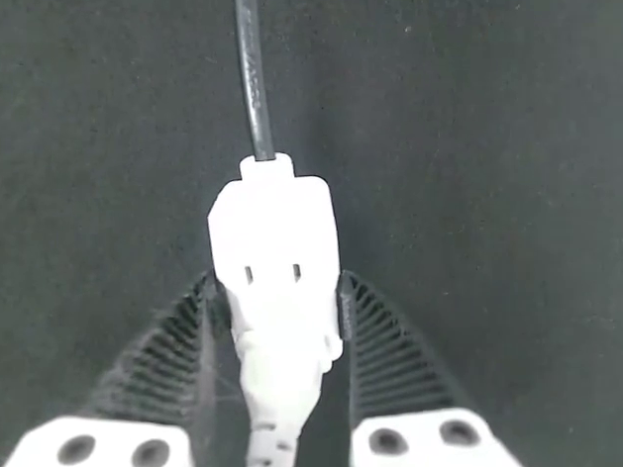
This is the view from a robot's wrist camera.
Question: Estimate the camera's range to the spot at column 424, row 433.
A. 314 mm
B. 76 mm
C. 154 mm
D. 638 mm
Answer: B

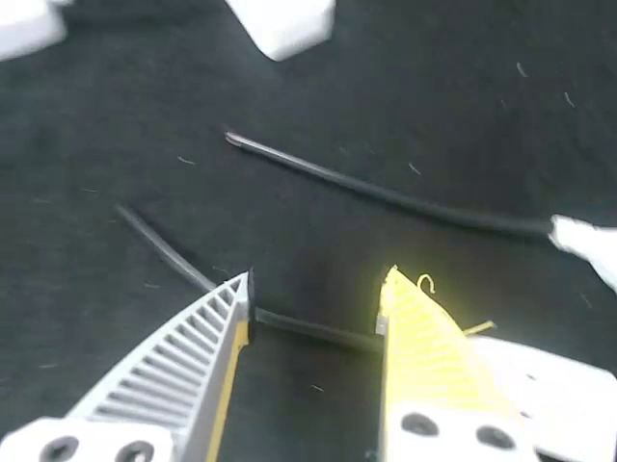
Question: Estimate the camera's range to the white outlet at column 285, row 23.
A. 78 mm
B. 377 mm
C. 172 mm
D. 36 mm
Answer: C

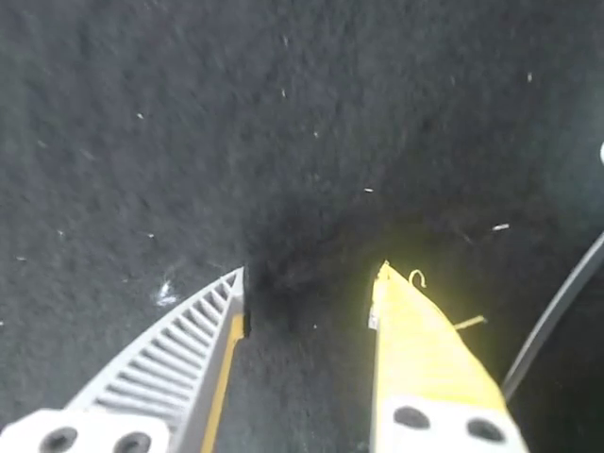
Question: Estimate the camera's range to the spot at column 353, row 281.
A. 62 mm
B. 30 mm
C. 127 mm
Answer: C

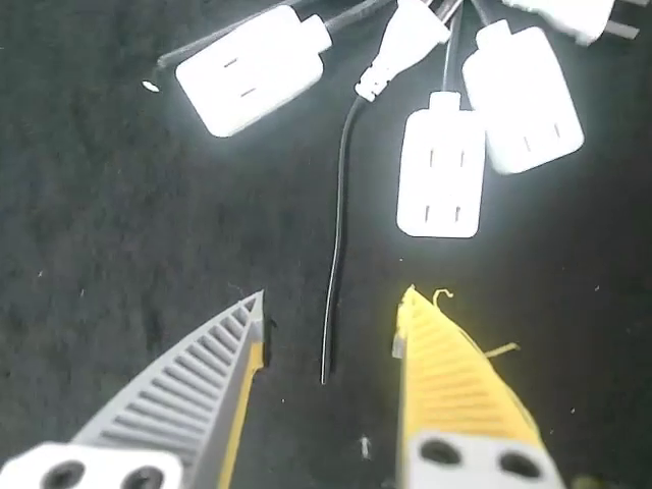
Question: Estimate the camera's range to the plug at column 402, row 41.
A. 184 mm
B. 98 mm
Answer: A

